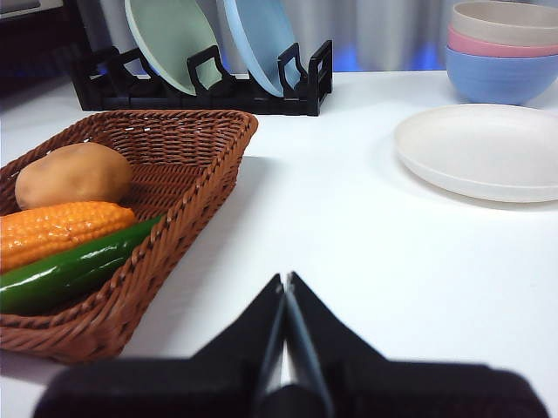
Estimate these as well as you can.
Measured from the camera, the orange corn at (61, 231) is 10.5 in away.
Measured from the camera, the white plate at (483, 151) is 16.3 in away.
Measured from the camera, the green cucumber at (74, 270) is 9.9 in away.
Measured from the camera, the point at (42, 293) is 9.4 in away.
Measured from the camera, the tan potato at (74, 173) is 11.8 in away.
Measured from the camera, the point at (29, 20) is 26.9 in away.
